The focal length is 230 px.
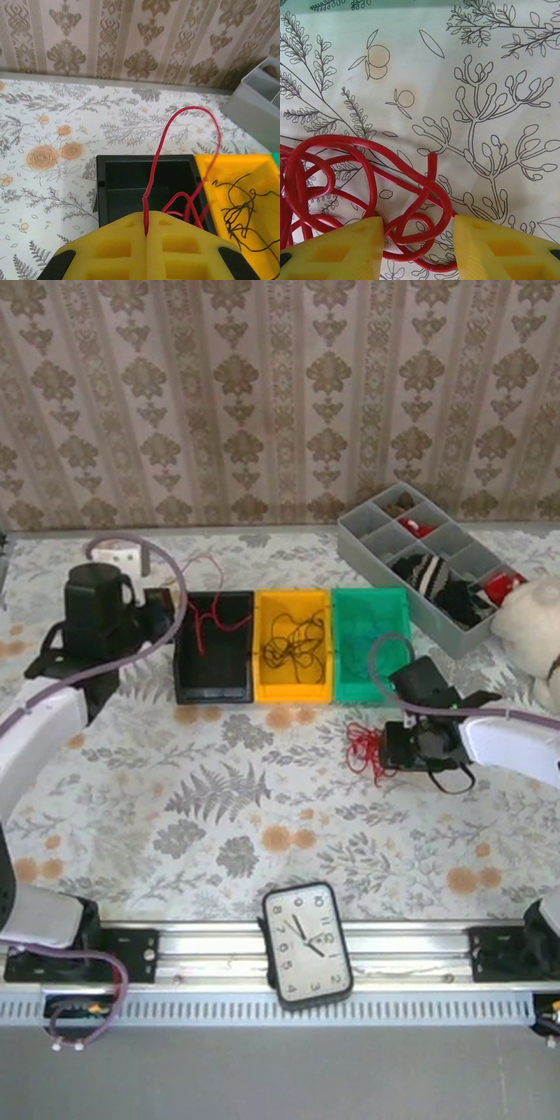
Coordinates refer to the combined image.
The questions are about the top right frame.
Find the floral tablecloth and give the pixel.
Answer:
(508, 87)

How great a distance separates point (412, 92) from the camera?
9.0 centimetres

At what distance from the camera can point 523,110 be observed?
0.275ft

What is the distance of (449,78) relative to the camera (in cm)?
8.7

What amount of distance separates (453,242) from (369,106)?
0.219 ft

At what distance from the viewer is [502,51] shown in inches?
3.25

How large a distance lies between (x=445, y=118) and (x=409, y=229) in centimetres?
5.0

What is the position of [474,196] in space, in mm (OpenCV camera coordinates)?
(22, 23, 92)

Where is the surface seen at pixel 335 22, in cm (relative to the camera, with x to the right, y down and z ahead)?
(-3.5, -4.8, 9.2)

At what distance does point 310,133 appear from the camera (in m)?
0.10

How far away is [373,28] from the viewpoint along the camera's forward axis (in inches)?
3.53

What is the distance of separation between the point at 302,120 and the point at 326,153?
1.9cm

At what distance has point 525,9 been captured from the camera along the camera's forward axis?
7.9 centimetres

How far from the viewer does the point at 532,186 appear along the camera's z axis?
87 mm

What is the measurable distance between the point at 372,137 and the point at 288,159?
0.107 feet
